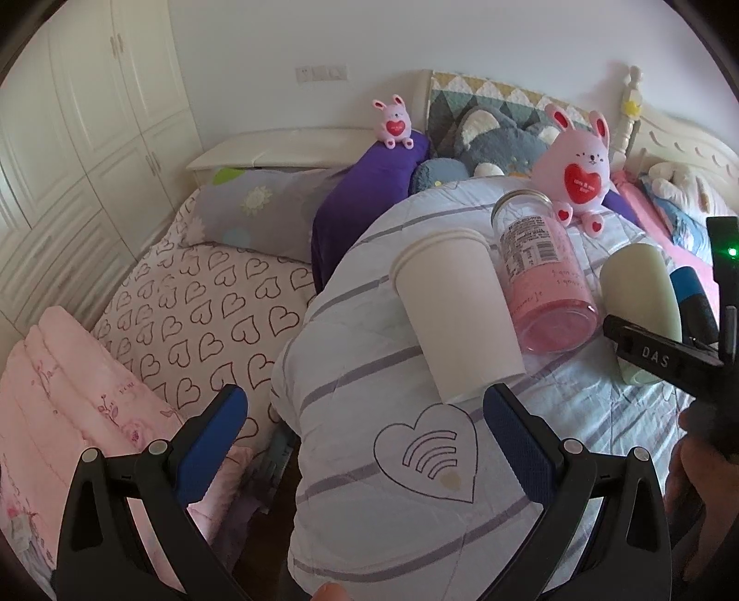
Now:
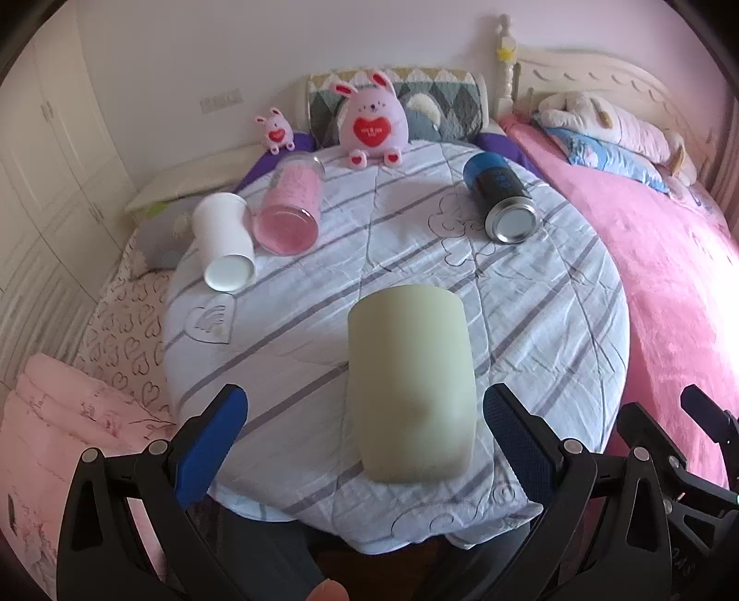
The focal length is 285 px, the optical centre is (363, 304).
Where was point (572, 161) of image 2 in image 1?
[675, 241]
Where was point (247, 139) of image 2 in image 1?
[344, 121]
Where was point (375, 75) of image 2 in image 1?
[598, 120]
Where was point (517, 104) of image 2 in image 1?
[628, 161]
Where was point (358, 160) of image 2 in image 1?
[565, 215]
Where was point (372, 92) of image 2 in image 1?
[590, 138]
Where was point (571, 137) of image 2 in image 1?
[676, 214]
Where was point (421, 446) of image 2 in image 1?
out of view
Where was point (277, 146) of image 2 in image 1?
[394, 140]
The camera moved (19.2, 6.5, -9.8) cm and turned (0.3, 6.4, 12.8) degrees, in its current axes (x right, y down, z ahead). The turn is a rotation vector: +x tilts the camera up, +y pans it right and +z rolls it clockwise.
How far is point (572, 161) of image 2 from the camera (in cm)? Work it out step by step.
Match in image 1: (675, 241)
Lens distortion: too large to triangulate
Depth by eye ≈ 68.7 cm
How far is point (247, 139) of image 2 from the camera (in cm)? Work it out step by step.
Match in image 1: (344, 121)
Lens distortion: too large to triangulate
Depth by eye ≈ 120.2 cm
